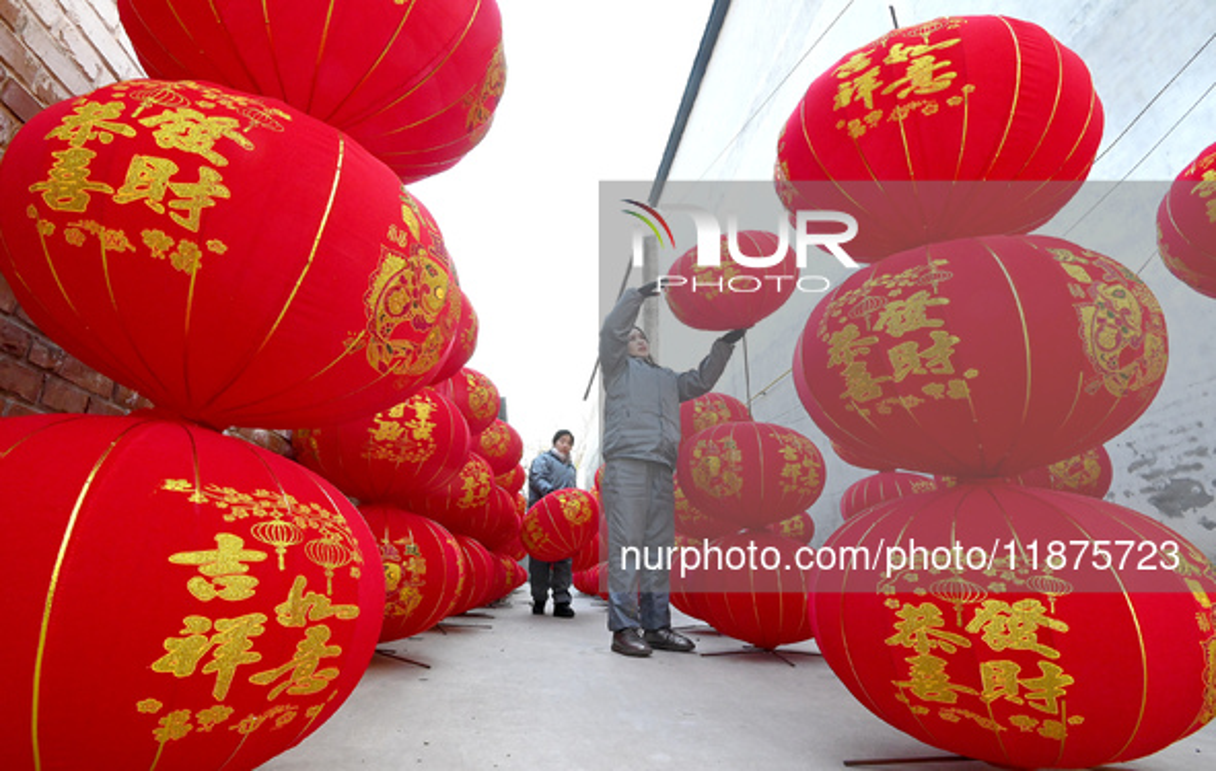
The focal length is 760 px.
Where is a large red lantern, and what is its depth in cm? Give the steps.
Location: (984, 356)
Edge pixels: (807, 373), (1165, 336)
Span in pixels = √((1165 − 807)² + (373 − 336)²) = 360 px
Physical span ≈ 91.2 cm
Distance = focal length × physical span / span in pixels = 760 × 91.2 / 360 = 192.5 cm
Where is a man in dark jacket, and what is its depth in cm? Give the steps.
Location: (645, 471)
Edge pixels: (640, 652), (653, 282)
Span in pixels = √((653 − 640)² + (652 − 282)²) = 370 px
Physical span ≈ 188.5 cm
Distance = focal length × physical span / span in pixels = 760 × 188.5 / 370 = 387.2 cm
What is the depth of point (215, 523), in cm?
144.7
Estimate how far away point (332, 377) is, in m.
1.677
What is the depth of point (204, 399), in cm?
162.7
